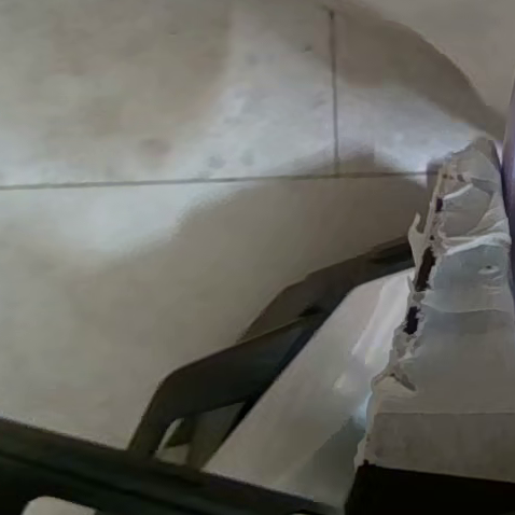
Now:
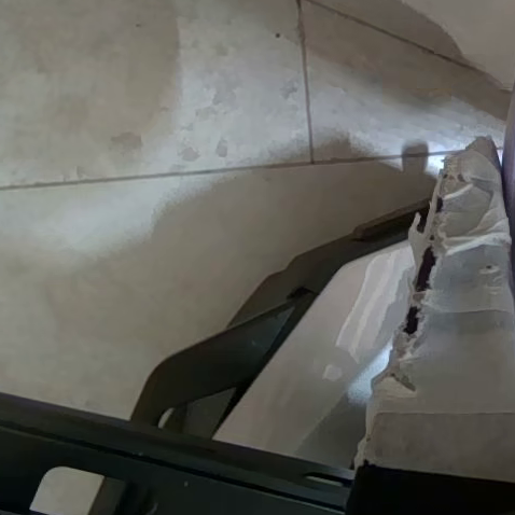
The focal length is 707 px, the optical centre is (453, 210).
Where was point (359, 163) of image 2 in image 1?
[382, 178]
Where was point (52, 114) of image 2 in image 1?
[84, 117]
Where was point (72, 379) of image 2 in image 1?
[89, 377]
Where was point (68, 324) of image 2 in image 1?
[88, 323]
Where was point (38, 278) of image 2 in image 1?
[62, 276]
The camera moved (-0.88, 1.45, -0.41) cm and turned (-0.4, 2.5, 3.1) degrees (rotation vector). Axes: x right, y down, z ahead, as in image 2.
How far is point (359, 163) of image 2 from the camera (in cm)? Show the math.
Match in image 1: (382, 178)
Lens distortion: small
Corrected for the turn = (382, 178) rotated by (0.4, -2.5, -3.1) degrees = (349, 178)
Parallax in y = 178 - 163 = 15 px
Pixels from centre = 178 - 210 = -32 px
Depth = (focal length * move down - pixels from centre * move ahead) / parallax = (707 * 1.45 - (-32) * (-0.41)) / 15 = (1025.15 - 13.12) / 15 = 1012.03 / 15 = 67.5 cm
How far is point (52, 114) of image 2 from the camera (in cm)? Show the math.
Match in image 1: (84, 117)
Lens distortion: small
Corrected for the turn = (84, 117) rotated by (0.4, -2.5, -3.1) degrees = (39, 131)
Parallax in y = 131 - 114 = 17 px
Pixels from centre = 131 - 210 = -79 px
Depth = (focal length * move down - pixels from centre * move ahead) / parallax = (707 * 1.45 - (-79) * (-0.41)) / 17 = (1025.15 - 32.39) / 17 = 992.76 / 17 = 58.4 cm
